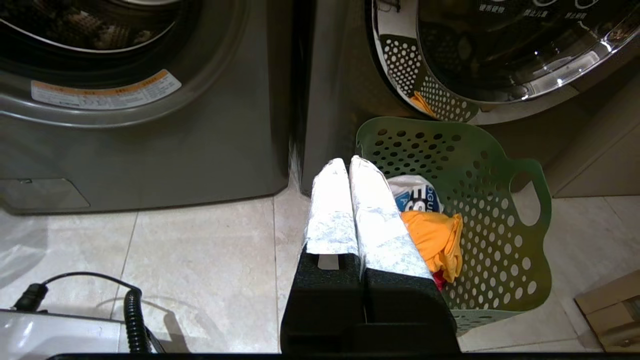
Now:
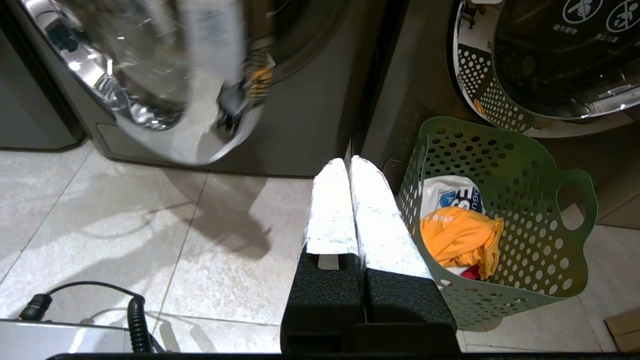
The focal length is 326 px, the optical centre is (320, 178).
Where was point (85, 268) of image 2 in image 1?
out of view
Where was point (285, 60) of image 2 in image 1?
[191, 77]
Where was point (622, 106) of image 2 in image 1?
[559, 82]
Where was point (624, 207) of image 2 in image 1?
[578, 178]
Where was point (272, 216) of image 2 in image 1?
[216, 249]
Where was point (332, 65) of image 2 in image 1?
[246, 77]
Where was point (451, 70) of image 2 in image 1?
[378, 66]
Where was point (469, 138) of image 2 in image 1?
[413, 135]
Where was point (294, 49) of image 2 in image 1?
[198, 64]
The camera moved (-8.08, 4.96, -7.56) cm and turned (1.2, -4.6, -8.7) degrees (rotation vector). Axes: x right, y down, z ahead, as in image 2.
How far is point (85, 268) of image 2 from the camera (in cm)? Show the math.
Same point in image 1: out of view, so can't triangulate
Depth ~ 71.1 cm
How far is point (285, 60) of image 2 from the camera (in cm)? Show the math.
Same point in image 1: (191, 77)
Lens distortion: small
Corrected for the turn = (191, 77) rotated by (-1.2, 4.6, 8.7) degrees = (237, 71)
Parallax in x = 237 - 285 = -48 px
Pixels from centre = 237 - 320 = -83 px
Depth = (focal length * move right - pixels from centre * move ahead) / parallax = (326 * (-8.08) - (-83) * (-7.56)) / (-48) = (-2634.08 - 627.48) / (-48) = -3261.56 / (-48) = 67.9 cm
